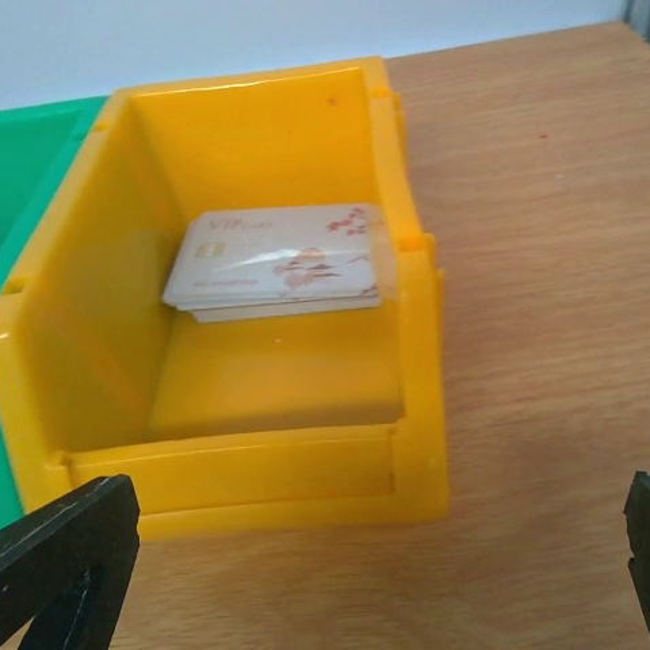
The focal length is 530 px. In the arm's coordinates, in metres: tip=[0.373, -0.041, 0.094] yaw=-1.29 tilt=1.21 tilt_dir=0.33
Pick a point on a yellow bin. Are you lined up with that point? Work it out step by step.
Yellow bin: pixel (96, 362)
Where the gripper would land if lowered vertically: (411, 627)
Error right in the picture ≈ -0.098 m
Error up in the picture ≈ 0.068 m
Picture right, in the arm's axes = (cos(yaw), sin(yaw)) = (cos(-1.29), sin(-1.29)) = (0.277, -0.961)
Picture up, in the arm's axes = (-sin(yaw), cos(yaw)) = (0.961, 0.277)
Move = error right * picture right + error up * picture up = -0.098 * (0.277, -0.961) + 0.068 * (0.961, 0.277) = (0.038, 0.113) m
New position = tip + move = (0.373, -0.041) + (0.038, 0.113) = (0.411, 0.072) m
Distance to move = sqrt(0.038^2 + 0.113^2) = 0.119 m
Lined up (within 0.02 m)? 0.119 >= 0.02, so no
